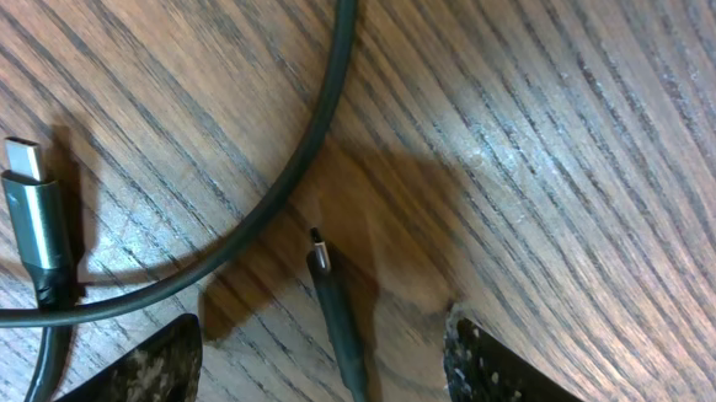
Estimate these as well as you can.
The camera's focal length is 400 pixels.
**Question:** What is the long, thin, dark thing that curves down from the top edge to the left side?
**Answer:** A cable

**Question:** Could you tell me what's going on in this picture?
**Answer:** Two worn dark gripper fingers reach over a wood-grain surface where dark cables with metal-tipped connectors are lying.

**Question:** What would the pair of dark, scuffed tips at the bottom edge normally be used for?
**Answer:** Gripping and picking things up

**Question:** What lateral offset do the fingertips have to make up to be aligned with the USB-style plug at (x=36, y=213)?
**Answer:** Left by 5.8 cm.

